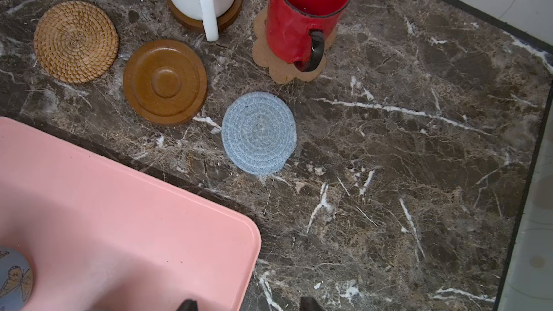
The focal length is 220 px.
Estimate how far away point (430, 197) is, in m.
0.320
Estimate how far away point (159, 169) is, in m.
0.296
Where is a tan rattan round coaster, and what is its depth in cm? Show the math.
Position in the image: (76, 37)
Edge pixels: (36, 57), (114, 26)
Span in the image = sqrt((114 - 36)^2 + (57 - 26)^2) = 84 px
True span: about 10.6 cm
Depth = focal length * true span / span in the image = 220 * 10.6 / 84 = 27.8 cm
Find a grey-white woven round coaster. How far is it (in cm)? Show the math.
Position in the image: (259, 131)
Edge pixels: (236, 165), (280, 99)
Span in the image = sqrt((280 - 236)^2 + (165 - 99)^2) = 79 px
True span: about 10.6 cm
Depth = focal length * true span / span in the image = 220 * 10.6 / 79 = 29.5 cm
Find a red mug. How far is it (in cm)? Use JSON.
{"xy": [302, 13], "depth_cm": 22.2}
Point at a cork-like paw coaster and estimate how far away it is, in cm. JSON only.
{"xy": [283, 71], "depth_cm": 31.0}
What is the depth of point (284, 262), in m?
0.298
